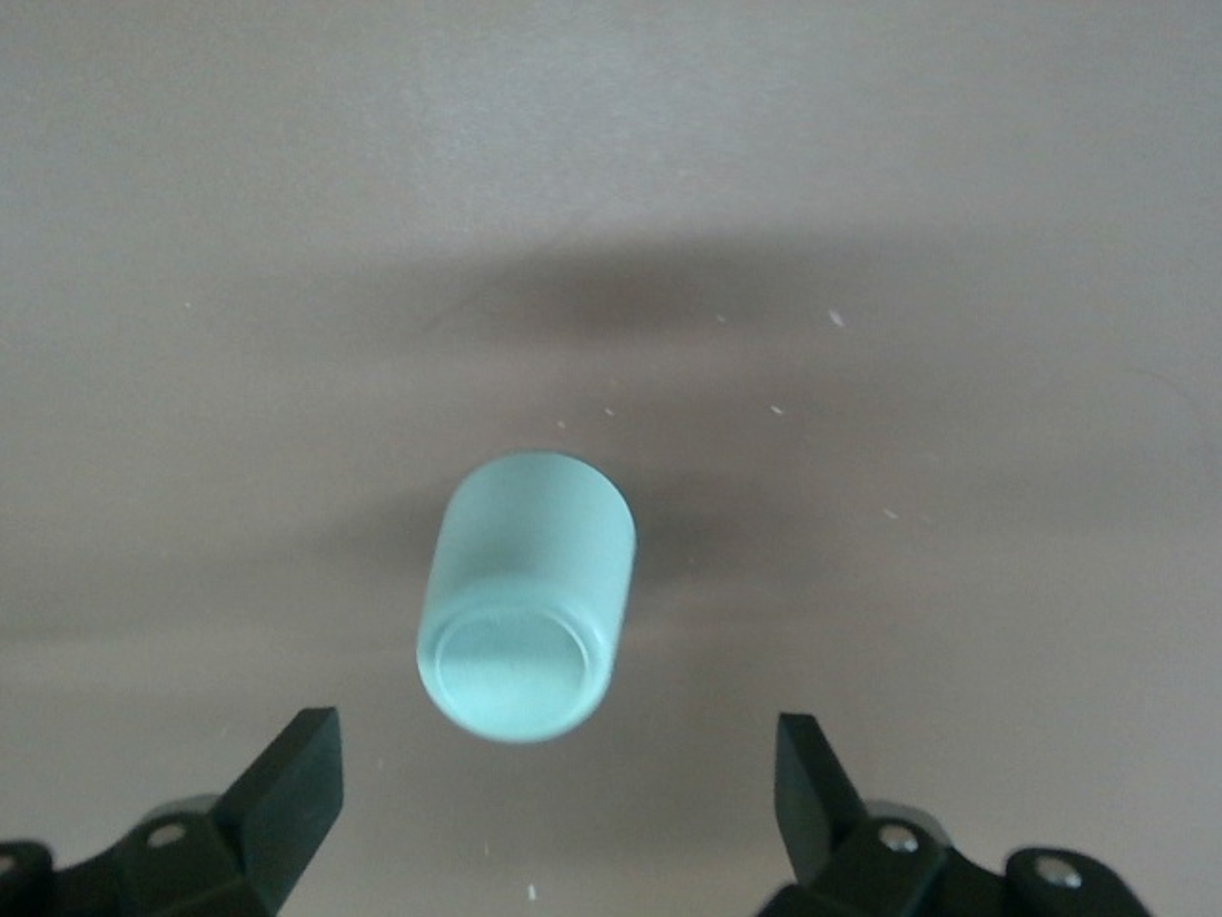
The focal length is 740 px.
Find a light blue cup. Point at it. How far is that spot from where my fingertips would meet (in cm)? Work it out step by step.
Where the fingertips would meet: at (567, 730), depth ≈ 16.4 cm
Light blue cup: at (537, 543), depth ≈ 22.4 cm
Forward = object depth − fingertip depth = 22.4 − 16.4 = 6.0 cm
Right of the fingertips ≈ -1.3 cm
Down from the fingertips ≈ -3.5 cm
Distance = √(forward² + right² + down²) = √(6.0² + (-1.3)² + (-3.5)²) = 7.1 cm
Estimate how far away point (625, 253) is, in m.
0.251
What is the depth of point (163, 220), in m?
0.249
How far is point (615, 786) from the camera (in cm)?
33.1
